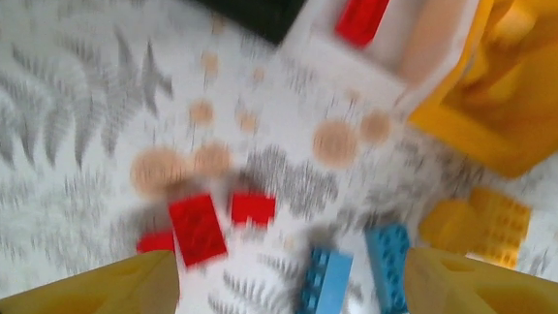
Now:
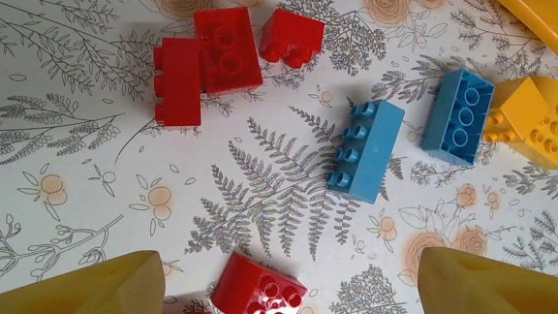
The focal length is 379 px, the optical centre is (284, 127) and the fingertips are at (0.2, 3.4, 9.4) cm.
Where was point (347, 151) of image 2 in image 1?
[308, 295]
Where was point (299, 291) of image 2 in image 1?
out of view
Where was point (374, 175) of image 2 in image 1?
out of view
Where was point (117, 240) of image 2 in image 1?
out of view
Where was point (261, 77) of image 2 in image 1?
[226, 246]
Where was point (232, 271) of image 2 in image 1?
out of view
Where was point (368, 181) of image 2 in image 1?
out of view
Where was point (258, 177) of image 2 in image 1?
out of view
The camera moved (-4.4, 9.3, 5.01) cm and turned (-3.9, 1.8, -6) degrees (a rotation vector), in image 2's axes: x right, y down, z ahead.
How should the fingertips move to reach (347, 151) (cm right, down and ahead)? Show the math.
In image 1: (308, 295)
Lens distortion: small
With the camera's turn undone = (308, 295) rotated by (3.9, -1.8, 6) degrees = (280, 266)
Disparity in y = 266 − 151 = 115 px
Pixels from centre = 266 − 127 = 139 px
Depth = (focal length × move down − pixels from centre × move ahead) ÷ disparity = (379 × 9.3 − 139 × 5.01) ÷ 115 = (3524.7 − 696.39) ÷ 115 = 2828.31 ÷ 115 = 24.6 cm
Right of the camera = (x − centre x) × depth ÷ focal length = (347 − 284) × 24.6 ÷ 379 = 4.1 cm
Down from the camera = (y − centre y) × depth ÷ focal length = (151 − 127) × 24.6 ÷ 379 = 1.6 cm
From the fingertips = (right, down, depth) − fingertips = (4.1, 1.6, 24.6) − (0.2, 3.4, 9.4) = (3.9, -1.8, 15.2) cm
If I closed now, would that point be between the fingertips? no
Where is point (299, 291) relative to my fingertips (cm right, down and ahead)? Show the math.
In image 1: out of view, so can't triangulate
Depth by eye ≈ 22.7 cm
Right of the camera = (x − centre x) × depth ÷ focal length = (299 − 284) × 22.7 ÷ 379 = 0.9 cm
Down from the camera = (y − centre y) × depth ÷ focal length = (291 − 127) × 22.7 ÷ 379 = 9.8 cm
From the fingertips = (right, down, depth) − fingertips = (0.9, 9.8, 22.7) − (0.2, 3.4, 9.4) = (0.7, 6.4, 13.3) cm
If I closed now, would that point be between the fingertips? no
